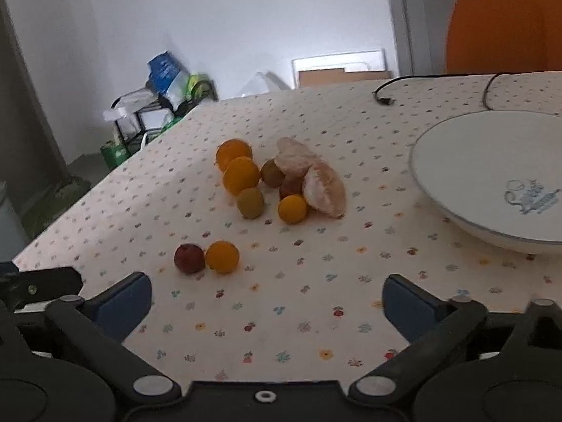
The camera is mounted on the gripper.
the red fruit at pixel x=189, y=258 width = 25 mm
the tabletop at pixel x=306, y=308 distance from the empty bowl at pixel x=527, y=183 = 222 mm
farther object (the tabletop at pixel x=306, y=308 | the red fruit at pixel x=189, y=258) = the red fruit
